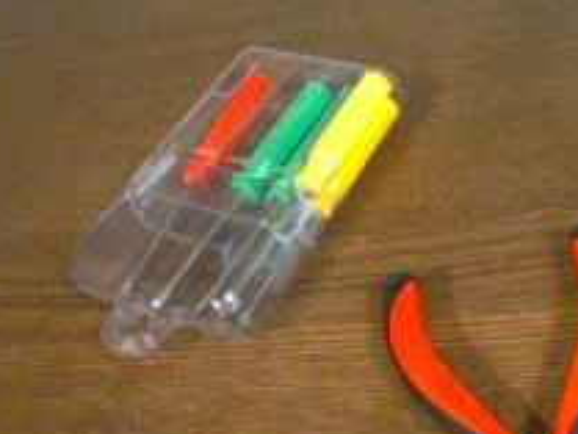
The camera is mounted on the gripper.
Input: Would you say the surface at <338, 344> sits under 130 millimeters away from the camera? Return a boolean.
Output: False
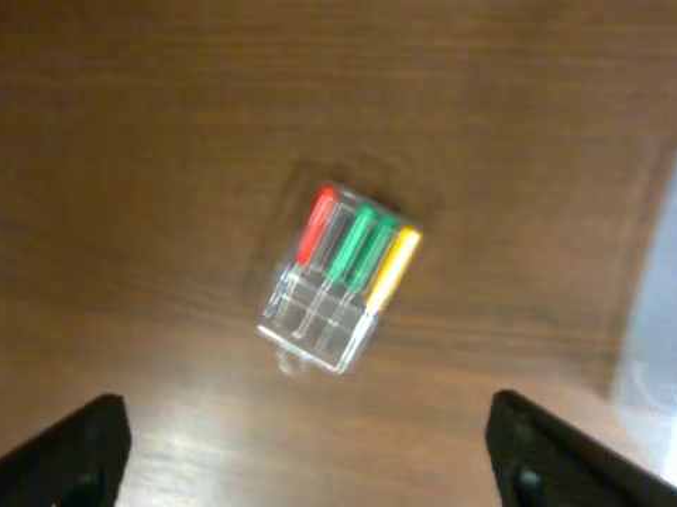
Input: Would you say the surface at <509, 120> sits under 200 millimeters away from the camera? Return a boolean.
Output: False
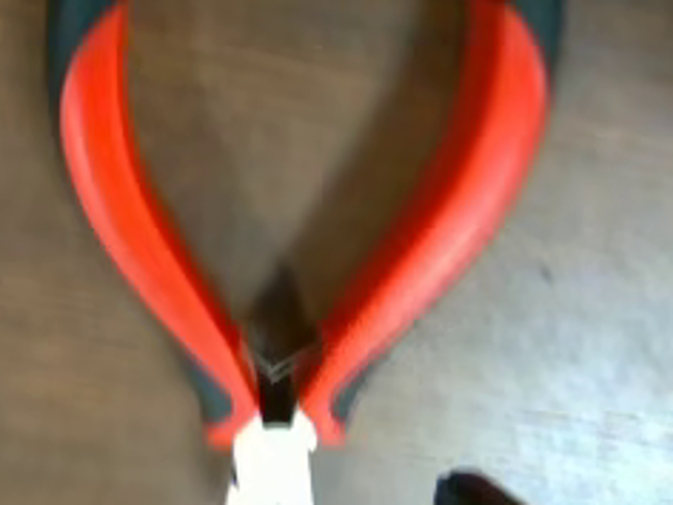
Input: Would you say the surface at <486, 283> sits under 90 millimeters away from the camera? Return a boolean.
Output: False
